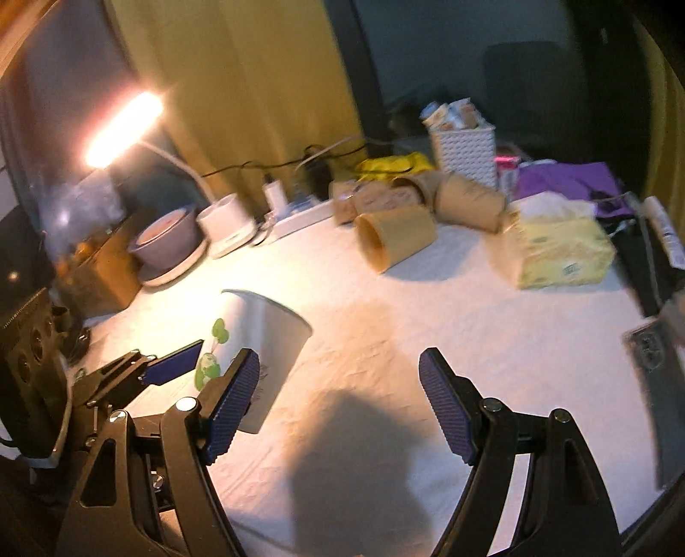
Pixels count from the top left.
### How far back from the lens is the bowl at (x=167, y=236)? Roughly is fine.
40 cm

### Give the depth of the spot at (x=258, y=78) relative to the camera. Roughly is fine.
32 cm

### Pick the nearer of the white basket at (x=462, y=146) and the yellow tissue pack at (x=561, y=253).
the yellow tissue pack

